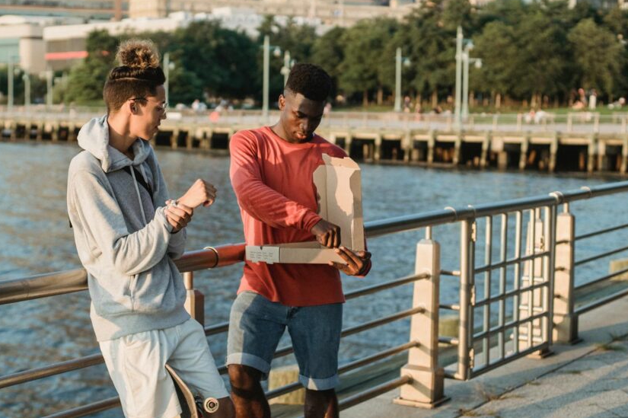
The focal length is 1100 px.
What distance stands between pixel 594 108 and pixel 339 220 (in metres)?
77.4

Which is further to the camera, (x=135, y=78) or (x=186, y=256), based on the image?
(x=186, y=256)

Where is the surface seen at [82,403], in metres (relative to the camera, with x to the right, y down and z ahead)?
(-2.78, 2.34, 13.16)

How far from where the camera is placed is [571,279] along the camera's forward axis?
786 centimetres

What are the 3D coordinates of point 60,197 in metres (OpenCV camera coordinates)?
(-9.72, -0.44, 41.99)

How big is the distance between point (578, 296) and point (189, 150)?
205 ft

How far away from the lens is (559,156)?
5925cm

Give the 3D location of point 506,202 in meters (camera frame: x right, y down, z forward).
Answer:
(1.18, -0.04, 6.73)

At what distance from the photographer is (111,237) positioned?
3.38 metres

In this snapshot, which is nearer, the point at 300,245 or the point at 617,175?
the point at 300,245

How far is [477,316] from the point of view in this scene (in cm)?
1679

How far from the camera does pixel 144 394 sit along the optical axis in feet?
11.3

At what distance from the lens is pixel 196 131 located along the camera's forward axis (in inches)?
2933

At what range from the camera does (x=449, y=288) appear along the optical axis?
20.5 metres

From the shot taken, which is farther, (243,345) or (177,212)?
(243,345)

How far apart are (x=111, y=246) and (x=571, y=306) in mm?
5154

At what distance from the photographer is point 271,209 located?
13.5 feet

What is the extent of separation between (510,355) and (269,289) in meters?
3.17

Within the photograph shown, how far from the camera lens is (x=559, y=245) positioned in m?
7.82

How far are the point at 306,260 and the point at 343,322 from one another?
13.1 meters

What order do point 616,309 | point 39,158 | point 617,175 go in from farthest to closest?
point 39,158 > point 617,175 > point 616,309

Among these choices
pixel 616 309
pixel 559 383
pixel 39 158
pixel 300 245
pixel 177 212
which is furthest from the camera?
pixel 39 158

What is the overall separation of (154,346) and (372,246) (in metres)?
23.0
